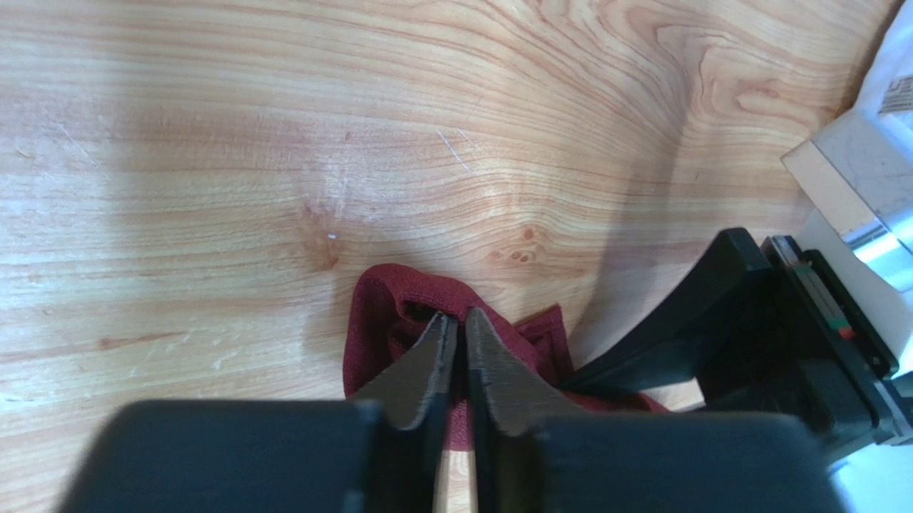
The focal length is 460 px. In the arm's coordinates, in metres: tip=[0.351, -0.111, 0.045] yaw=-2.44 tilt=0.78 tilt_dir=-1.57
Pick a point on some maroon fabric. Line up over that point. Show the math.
Maroon fabric: pixel (375, 315)
Spot straight below the gripper: (430, 298)
Error right in the picture ~ -0.018 m
Error up in the picture ~ -0.007 m
Picture right, in the arm's axes = (cos(yaw), sin(yaw)) = (cos(-2.44), sin(-2.44)) = (-0.764, -0.645)
Picture up, in the arm's axes = (-sin(yaw), cos(yaw)) = (0.645, -0.764)
Move = error right * picture right + error up * picture up = -0.018 * (-0.764, -0.645) + (-0.007) * (0.645, -0.764) = (0.009, 0.017) m
Goal = tip + move = (0.351, -0.111) + (0.009, 0.017) = (0.360, -0.094) m
Length of the move = sqrt(0.009**2 + 0.017**2) = 0.019 m
Lined up to begin with (within 0.02 m)? 0.019 < 0.02, so yes
